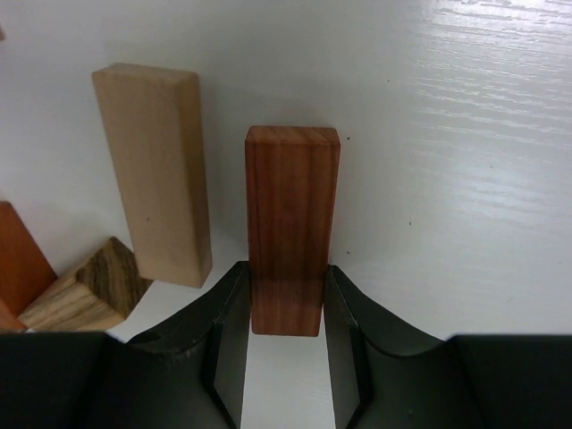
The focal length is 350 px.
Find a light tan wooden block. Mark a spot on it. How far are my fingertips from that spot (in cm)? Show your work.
Where the fingertips would meet: pixel (285, 270), depth ≈ 14.9 cm
Light tan wooden block: pixel (149, 105), depth ≈ 11.0 cm
Ahead = object depth - fingertip depth = 11.0 - 14.9 = -3.9 cm
Right of the fingertips ≈ -4.2 cm
Down from the fingertips ≈ -5.7 cm
Distance = √(ahead² + right² + down²) = √((-3.9)² + (-4.2)² + (-5.7)²) = 8.1 cm
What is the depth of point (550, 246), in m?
0.13
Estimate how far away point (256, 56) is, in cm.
10.9
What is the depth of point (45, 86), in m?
0.13
